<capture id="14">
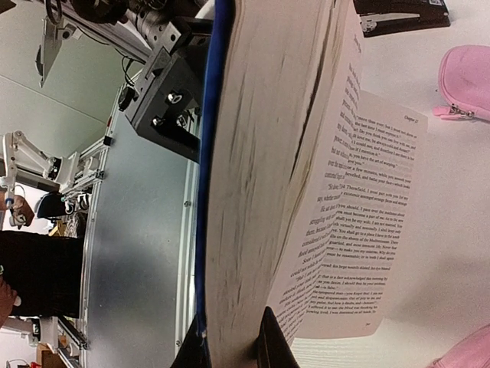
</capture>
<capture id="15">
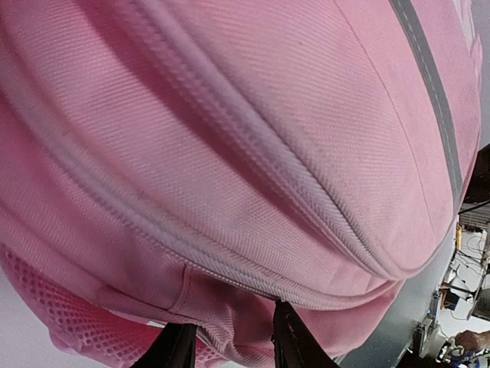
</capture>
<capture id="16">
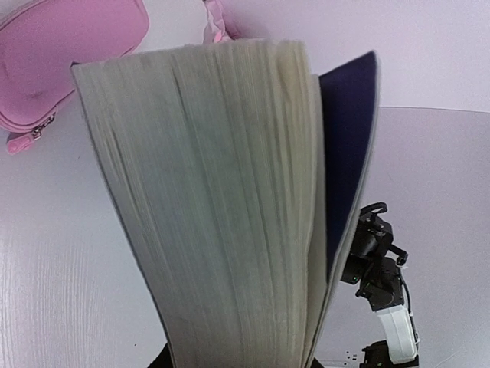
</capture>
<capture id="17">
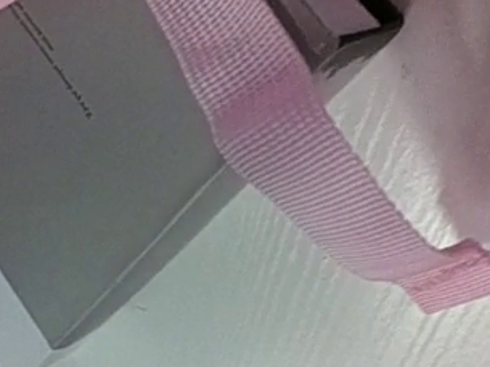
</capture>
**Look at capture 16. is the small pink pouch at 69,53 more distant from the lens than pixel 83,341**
No

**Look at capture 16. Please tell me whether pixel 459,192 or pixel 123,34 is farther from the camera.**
Pixel 459,192

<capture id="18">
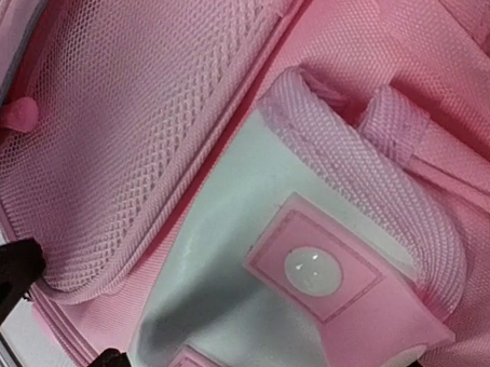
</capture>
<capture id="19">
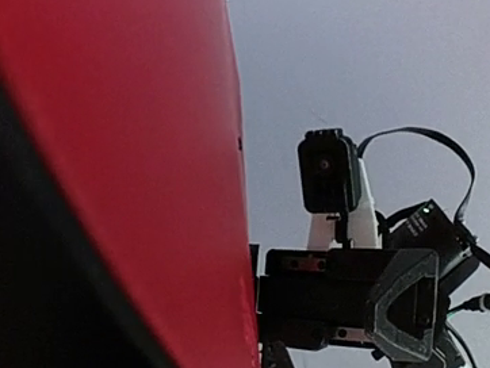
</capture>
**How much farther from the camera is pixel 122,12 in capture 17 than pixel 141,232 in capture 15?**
0.05 m

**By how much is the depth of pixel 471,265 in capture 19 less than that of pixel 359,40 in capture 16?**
0.16 m

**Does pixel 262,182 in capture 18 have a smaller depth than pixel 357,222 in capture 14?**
Yes

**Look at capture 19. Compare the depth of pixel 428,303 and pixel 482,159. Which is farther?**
Pixel 482,159

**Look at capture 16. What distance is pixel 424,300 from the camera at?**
0.58 m

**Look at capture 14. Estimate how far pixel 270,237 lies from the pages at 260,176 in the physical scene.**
0.02 m

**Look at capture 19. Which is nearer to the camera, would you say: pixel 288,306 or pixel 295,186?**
Pixel 288,306

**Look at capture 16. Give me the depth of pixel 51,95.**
0.18 m

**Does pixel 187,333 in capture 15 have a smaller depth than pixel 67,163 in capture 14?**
Yes

